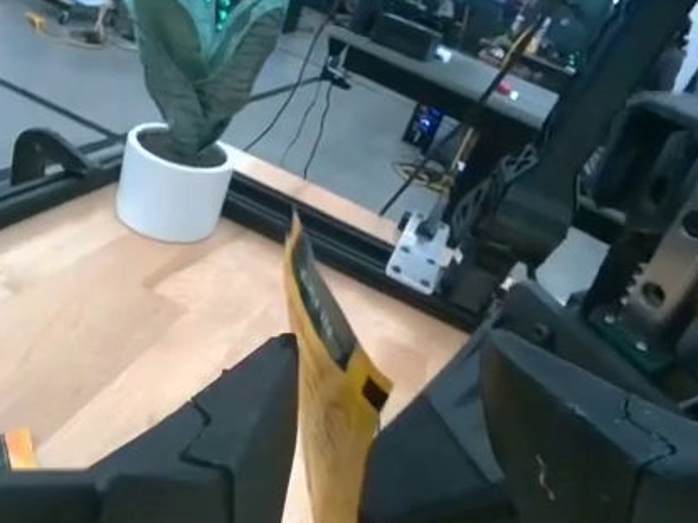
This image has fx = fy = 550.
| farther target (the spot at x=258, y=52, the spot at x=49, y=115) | the spot at x=49, y=115 |
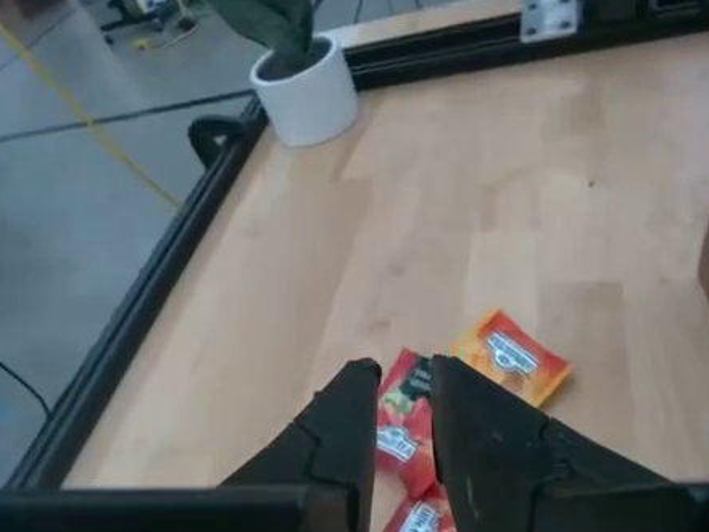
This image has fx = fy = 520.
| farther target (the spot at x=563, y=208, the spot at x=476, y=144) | the spot at x=476, y=144 |
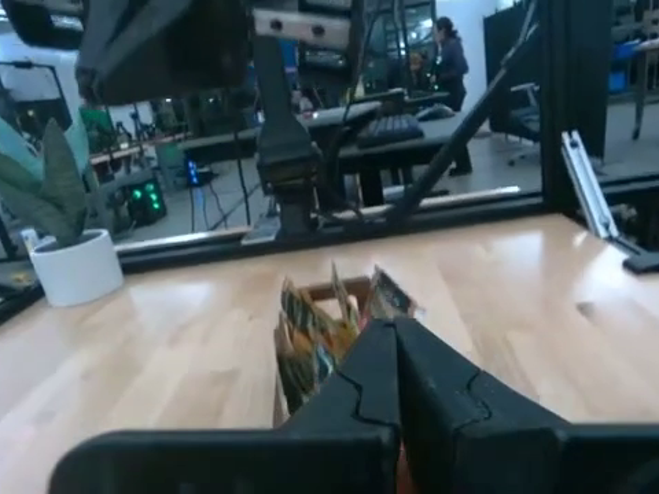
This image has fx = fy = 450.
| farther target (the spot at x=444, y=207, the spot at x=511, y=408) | the spot at x=444, y=207 |
